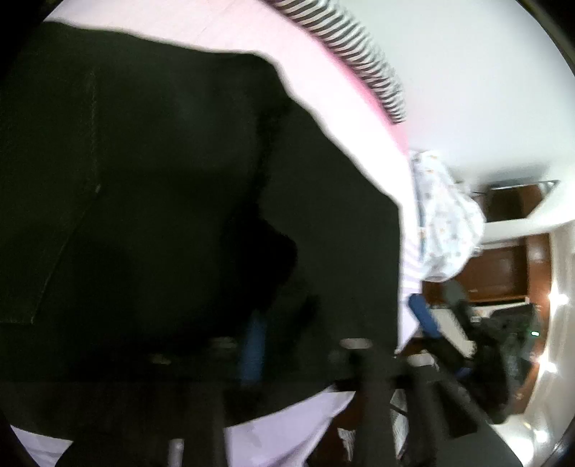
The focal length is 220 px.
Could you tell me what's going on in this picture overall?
A large piece of black fabric with visible stitching, which looks like clothing, is spread over a pale pinkish surface. Dark, blurry gripper parts show along the bottom and right edges. A black-and-white striped item is at the top, with a white patterned item and something brown off to the right.
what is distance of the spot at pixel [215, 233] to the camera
10.9 cm
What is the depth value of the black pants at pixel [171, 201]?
9.3 cm
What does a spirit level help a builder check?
It helps check whether a surface is perfectly horizontal or vertical.
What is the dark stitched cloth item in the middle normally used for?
It looks like a garment, which is normally worn on the body.
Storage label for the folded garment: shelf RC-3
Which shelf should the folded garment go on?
Shelf RC-3
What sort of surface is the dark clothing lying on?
A pale pinkish-white surface
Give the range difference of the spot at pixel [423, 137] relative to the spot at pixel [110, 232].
61.9 cm
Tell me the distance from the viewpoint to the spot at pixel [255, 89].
12.6 cm
